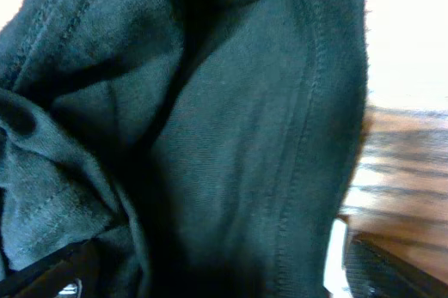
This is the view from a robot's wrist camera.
(1) Current distance from fingertips to the black garment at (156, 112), in inches? Answer in JSON.
Solution: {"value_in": 2.4}
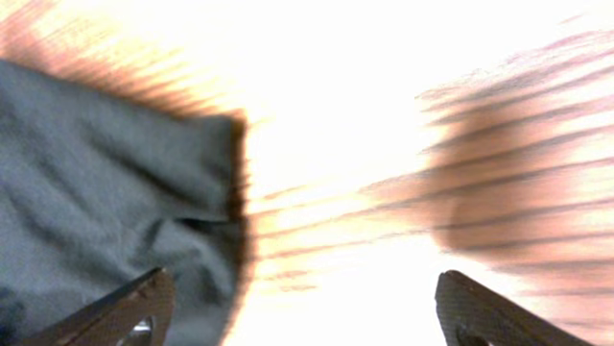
(2) Current distance from fingertips to the black garment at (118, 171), in inches? Answer in JSON.
Solution: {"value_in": 4.5}
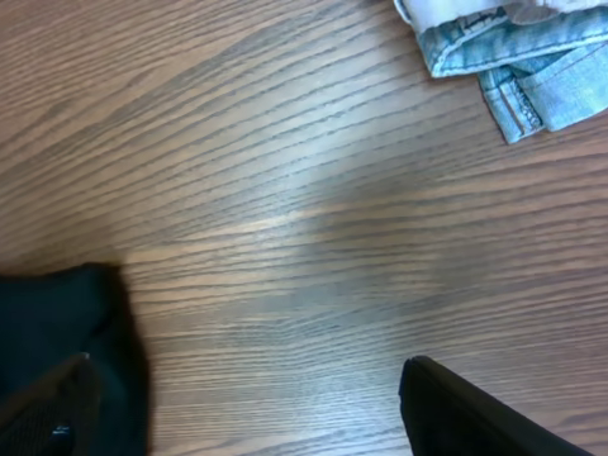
(3) Current distance from fingertips to the cloth at (557, 67), in inches? Answer in JSON.
Solution: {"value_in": 8.7}
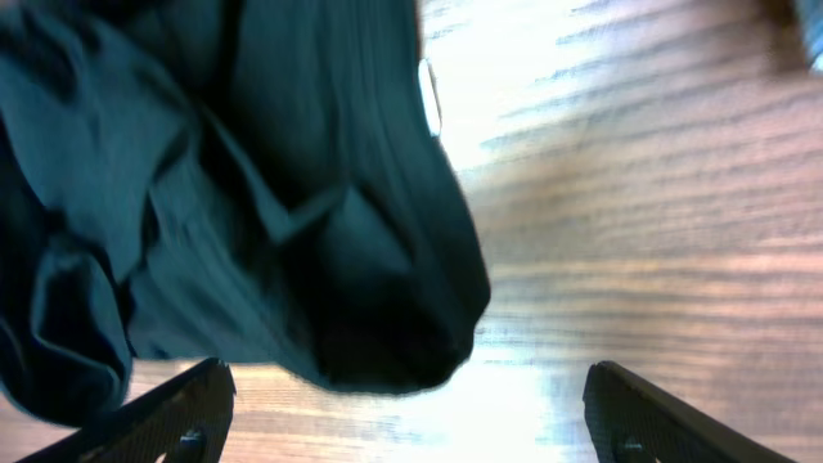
(4) Current distance from fingertips to the black garment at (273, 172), in inches? Answer in JSON.
Solution: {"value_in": 4.9}
